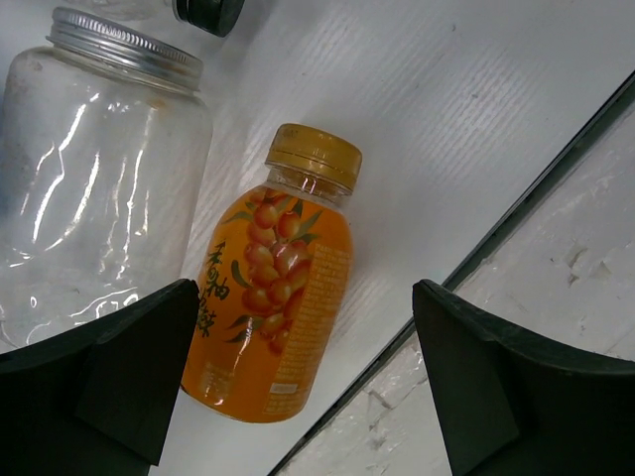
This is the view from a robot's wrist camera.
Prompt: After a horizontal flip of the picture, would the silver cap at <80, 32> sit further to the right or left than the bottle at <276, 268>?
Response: right

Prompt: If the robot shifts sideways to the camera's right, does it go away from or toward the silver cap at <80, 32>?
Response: away from

